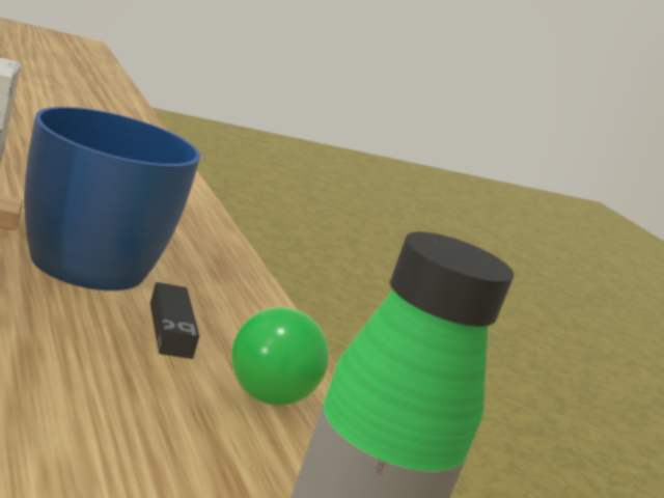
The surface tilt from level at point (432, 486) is 90°.
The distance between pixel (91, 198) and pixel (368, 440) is 24.2 cm.
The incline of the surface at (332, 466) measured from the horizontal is 90°.
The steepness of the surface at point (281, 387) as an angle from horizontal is 79°.
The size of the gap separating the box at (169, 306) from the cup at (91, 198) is 1.2 cm.
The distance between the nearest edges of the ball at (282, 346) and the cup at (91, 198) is 7.7 cm.
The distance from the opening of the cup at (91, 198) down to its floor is 6.7 cm.
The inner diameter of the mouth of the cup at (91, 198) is 7.8 cm.
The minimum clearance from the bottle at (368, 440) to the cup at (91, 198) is 20.2 cm.
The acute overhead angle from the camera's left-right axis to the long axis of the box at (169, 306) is 75°.
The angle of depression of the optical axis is 18°.
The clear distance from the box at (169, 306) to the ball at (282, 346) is 1.9 cm.
